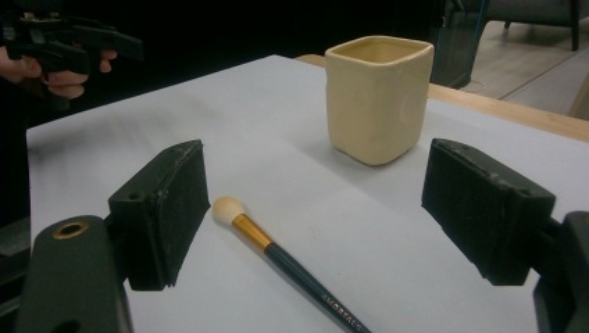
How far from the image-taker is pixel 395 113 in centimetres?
28.0

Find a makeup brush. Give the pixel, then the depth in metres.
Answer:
[285,265], 0.219 metres

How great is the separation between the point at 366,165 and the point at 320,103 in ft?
0.589

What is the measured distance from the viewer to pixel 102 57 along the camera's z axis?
0.385 m

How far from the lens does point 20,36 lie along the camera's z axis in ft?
1.023

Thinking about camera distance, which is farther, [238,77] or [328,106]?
[238,77]

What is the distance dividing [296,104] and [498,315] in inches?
14.48

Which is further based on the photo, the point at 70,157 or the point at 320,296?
the point at 70,157

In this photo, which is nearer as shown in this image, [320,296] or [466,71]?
[320,296]

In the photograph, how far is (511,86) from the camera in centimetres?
202.4

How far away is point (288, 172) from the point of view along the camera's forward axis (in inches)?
12.88

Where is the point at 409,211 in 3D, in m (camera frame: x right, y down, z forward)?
(0.100, 0.038, 0.259)

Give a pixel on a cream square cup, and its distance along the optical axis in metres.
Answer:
(377, 99), 0.267 metres

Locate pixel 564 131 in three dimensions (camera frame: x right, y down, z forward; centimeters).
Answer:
(33.2, -4.4, 36.6)

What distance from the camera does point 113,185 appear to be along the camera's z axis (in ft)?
1.126

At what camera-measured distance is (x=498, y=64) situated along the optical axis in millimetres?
2393

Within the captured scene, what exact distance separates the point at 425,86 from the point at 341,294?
209mm

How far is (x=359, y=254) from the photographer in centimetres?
22.8

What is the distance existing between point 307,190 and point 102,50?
1.035 feet
